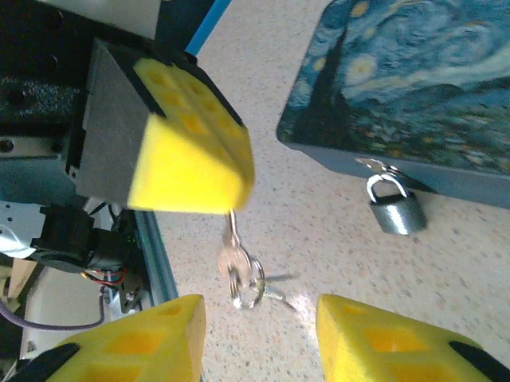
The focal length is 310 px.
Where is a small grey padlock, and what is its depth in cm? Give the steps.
Position in the image: (399, 214)
Opposite edges: (373, 214), (413, 194)
Span in pixels = sqrt((413 - 373)**2 + (214 - 194)**2) = 45 px
Actual span ~ 3.1 cm
Depth = focal length * actual span / span in pixels = 310 * 3.1 / 45 = 21.4 cm
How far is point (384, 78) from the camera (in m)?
0.198
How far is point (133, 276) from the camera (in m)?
0.490
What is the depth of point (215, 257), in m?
0.377
